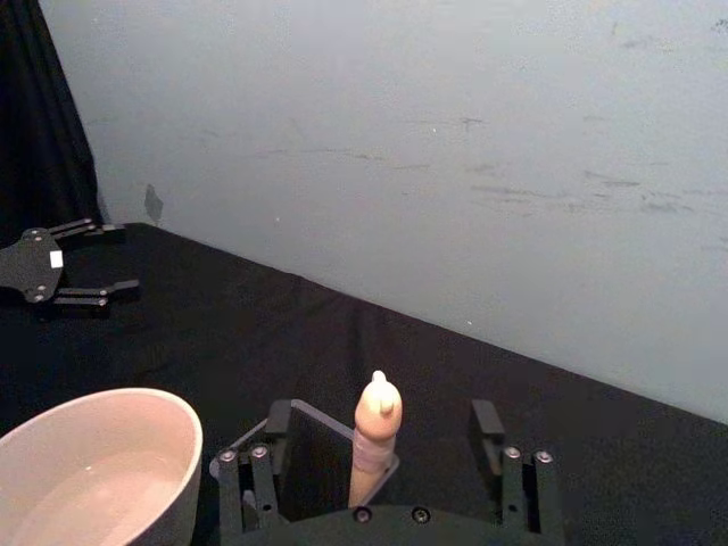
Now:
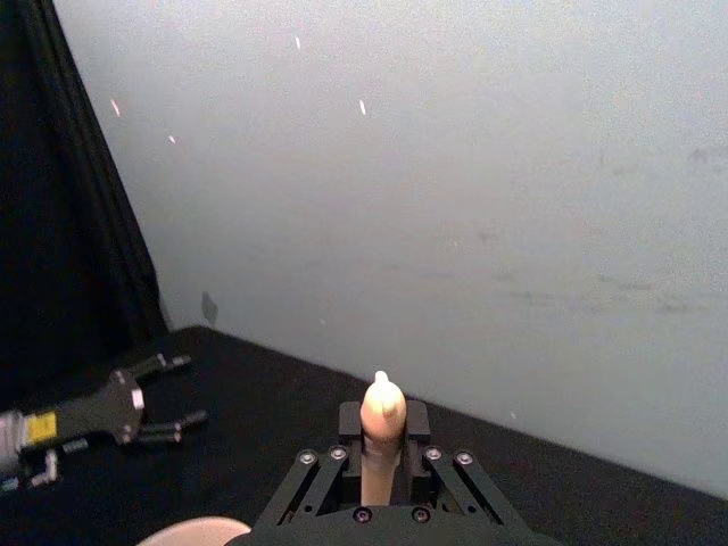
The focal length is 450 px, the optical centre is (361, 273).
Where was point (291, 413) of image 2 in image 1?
[236, 307]
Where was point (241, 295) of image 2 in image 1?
[190, 187]
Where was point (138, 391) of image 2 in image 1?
[57, 252]
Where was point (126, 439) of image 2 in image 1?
[39, 298]
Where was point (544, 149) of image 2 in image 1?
[552, 16]
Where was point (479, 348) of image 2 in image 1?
[445, 249]
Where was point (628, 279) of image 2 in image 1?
[617, 173]
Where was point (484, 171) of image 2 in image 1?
[479, 41]
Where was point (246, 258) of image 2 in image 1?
[198, 144]
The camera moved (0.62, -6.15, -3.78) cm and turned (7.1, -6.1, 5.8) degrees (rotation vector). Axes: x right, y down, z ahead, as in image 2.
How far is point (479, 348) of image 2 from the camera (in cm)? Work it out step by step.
In image 1: (445, 249)
Lens distortion: small
With the camera's turn undone = (445, 249) rotated by (-7.1, 6.1, -5.8) degrees = (496, 294)
Parallax in y = 294 - 348 = -54 px
Pixels from centre = 294 - 273 = 21 px
Depth = (focal length × move down - pixels from centre × move ahead) / parallax = (450 × (-6.15) - 21 × (-3.78)) / (-54) = (-2767.5 - (-79.38)) / (-54) = -2688.12 / (-54) = 49.8 cm
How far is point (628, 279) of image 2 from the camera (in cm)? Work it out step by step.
In image 1: (617, 173)
Lens distortion: small
With the camera's turn undone = (617, 173) rotated by (-7.1, 6.1, -5.8) degrees = (668, 197)
Parallax in y = 197 - 279 = -82 px
Pixels from centre = 197 - 273 = -76 px
Depth = (focal length × move down - pixels from centre × move ahead) / parallax = (450 × (-6.15) - (-76) × (-3.78)) / (-82) = (-2767.5 - 287.28) / (-82) = -3054.78 / (-82) = 37.3 cm
